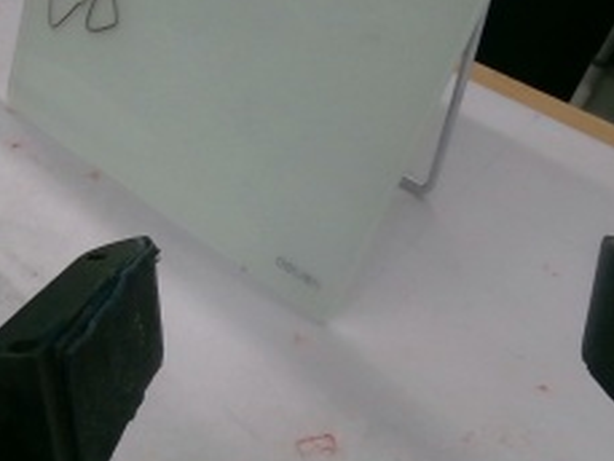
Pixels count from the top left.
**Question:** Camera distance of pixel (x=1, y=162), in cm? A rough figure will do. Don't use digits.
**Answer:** twenty-eight centimetres

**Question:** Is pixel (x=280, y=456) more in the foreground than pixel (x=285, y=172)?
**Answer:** yep

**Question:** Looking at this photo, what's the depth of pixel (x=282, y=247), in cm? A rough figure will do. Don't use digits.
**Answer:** twenty-five centimetres

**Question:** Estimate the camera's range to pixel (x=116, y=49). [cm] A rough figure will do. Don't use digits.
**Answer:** twenty-seven centimetres

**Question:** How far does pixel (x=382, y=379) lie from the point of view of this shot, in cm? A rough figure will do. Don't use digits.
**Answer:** twenty-three centimetres

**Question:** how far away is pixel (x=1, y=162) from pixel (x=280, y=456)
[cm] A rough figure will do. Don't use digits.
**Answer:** nineteen centimetres

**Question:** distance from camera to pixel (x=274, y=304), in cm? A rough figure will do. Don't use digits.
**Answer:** twenty-five centimetres

